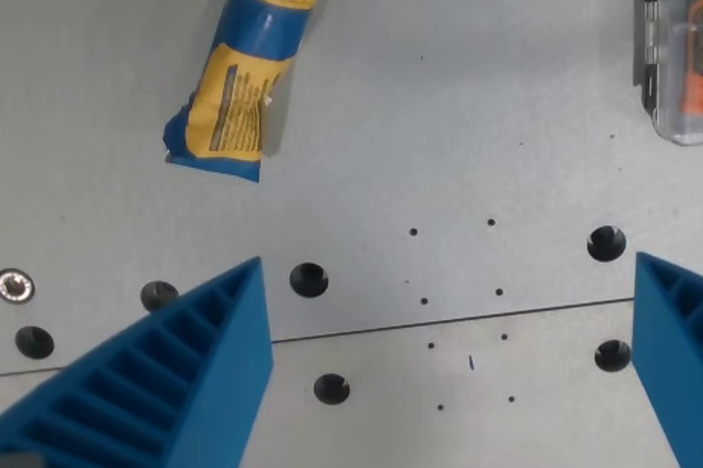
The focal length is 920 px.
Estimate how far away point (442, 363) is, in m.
0.462
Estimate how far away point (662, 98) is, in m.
0.388
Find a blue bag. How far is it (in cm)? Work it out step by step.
Location: (261, 29)
Endpoints: (221, 13), (301, 41)
Apparent span = √((301 − 221)² + (41 − 13)²) = 85 px
Actual span ≈ 3.2 cm
Depth = focal length × actual span ÷ apparent span = 920 × 3.2 ÷ 85 = 34.6 cm
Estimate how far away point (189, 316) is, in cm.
12.9
